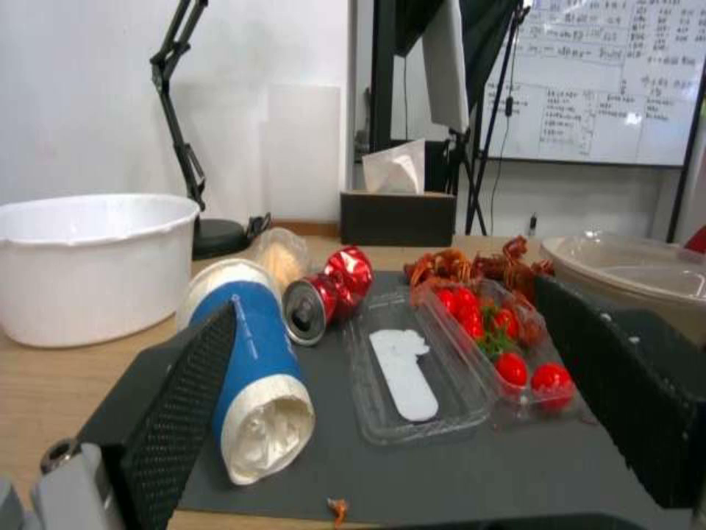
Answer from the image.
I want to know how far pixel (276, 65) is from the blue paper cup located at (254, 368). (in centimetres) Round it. 66 cm
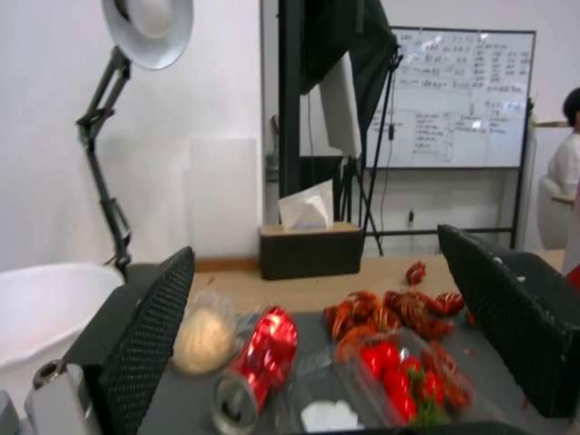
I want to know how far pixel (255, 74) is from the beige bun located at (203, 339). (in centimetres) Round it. 49 cm
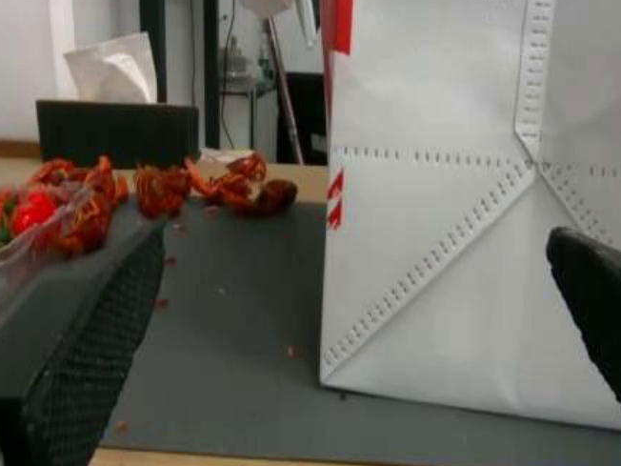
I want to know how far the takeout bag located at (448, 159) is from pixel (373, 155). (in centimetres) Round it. 4 cm
